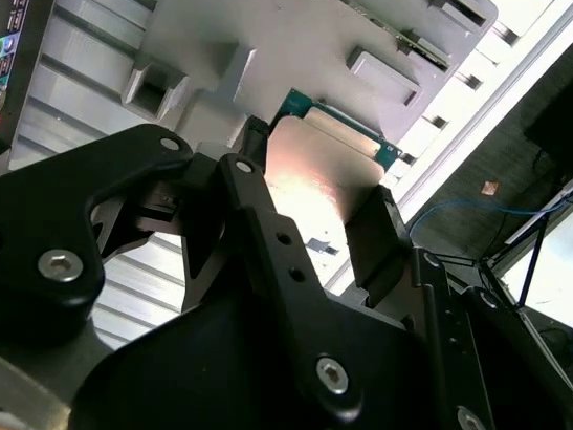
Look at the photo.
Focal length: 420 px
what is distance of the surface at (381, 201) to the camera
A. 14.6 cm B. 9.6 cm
A. 14.6 cm
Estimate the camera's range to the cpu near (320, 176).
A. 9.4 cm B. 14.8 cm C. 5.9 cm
B. 14.8 cm
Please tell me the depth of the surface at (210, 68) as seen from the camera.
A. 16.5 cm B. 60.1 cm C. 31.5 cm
C. 31.5 cm
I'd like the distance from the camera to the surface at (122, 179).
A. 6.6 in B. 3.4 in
B. 3.4 in
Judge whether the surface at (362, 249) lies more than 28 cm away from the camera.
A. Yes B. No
B. No
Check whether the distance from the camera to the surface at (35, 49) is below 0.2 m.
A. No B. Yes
A. No
